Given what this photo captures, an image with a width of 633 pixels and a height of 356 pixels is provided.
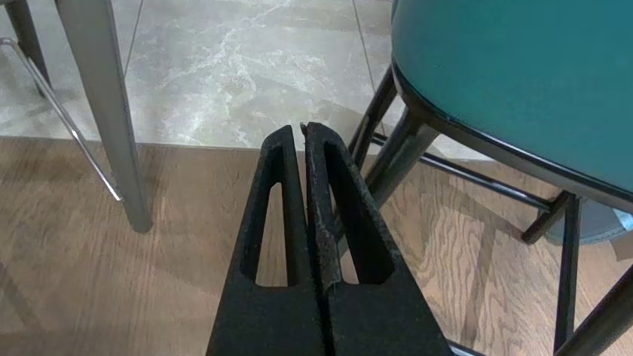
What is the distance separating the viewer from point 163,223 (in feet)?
2.90

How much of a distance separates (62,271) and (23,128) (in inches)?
13.51

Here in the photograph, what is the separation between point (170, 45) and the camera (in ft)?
3.81

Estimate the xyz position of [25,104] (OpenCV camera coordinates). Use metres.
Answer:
(-0.621, -0.155, 0.971)

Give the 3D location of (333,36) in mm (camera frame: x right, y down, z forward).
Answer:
(44, -382, 1300)

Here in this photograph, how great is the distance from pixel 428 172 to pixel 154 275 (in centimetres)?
60.3

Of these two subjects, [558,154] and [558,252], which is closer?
[558,154]

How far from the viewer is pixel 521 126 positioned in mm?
365

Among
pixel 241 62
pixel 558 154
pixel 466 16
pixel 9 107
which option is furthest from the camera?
pixel 241 62

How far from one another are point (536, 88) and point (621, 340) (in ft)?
2.62

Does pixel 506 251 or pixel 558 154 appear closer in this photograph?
pixel 558 154

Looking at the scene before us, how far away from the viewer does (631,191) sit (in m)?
0.38

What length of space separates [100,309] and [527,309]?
754 millimetres

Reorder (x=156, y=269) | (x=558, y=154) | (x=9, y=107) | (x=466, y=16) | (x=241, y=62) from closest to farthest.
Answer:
(x=466, y=16), (x=558, y=154), (x=156, y=269), (x=9, y=107), (x=241, y=62)

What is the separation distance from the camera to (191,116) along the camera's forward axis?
3.429 ft

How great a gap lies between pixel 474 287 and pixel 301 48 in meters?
0.70

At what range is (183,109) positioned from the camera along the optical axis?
3.445 feet

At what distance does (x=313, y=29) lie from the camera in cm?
130.2

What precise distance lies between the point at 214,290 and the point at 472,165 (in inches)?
24.78

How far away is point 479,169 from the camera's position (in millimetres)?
1108

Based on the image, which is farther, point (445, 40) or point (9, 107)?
point (9, 107)

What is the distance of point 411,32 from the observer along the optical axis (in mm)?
370

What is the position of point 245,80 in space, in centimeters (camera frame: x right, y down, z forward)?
(-17.1, -23.4, 113.9)
